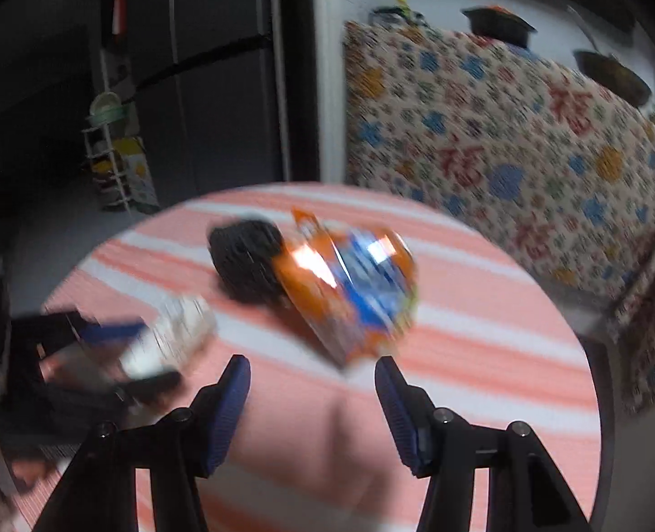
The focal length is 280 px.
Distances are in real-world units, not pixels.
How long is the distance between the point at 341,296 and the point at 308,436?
0.10 metres

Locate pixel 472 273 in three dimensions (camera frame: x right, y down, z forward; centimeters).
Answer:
(16.8, 0.6, 29.2)

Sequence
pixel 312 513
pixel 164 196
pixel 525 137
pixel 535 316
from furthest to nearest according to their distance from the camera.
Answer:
pixel 164 196, pixel 525 137, pixel 535 316, pixel 312 513

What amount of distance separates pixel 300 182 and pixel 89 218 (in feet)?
5.50

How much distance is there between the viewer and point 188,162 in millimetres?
908

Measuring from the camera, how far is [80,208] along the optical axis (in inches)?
57.10

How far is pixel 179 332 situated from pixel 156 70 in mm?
1058

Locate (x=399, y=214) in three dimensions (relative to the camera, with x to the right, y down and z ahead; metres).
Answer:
(0.104, -0.075, 0.390)

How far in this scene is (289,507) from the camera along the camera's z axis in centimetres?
11.9

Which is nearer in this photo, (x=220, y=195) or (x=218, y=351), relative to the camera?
(x=218, y=351)

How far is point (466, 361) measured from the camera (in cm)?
20.3

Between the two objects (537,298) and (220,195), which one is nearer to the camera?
(537,298)

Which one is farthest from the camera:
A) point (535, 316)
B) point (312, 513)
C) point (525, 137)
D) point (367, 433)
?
point (525, 137)

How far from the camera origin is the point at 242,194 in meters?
0.44

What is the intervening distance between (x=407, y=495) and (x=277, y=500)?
81mm

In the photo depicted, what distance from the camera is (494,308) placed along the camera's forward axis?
0.25 m

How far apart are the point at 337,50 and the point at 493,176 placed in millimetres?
444

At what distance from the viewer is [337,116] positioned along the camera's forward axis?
1.959ft

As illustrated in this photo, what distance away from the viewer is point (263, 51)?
0.53 meters

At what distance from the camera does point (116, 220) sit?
131.7 centimetres

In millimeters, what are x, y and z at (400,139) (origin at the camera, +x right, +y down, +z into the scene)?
(171, -292, 582)

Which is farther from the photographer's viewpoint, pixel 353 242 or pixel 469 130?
pixel 469 130

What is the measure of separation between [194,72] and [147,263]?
2.392 ft
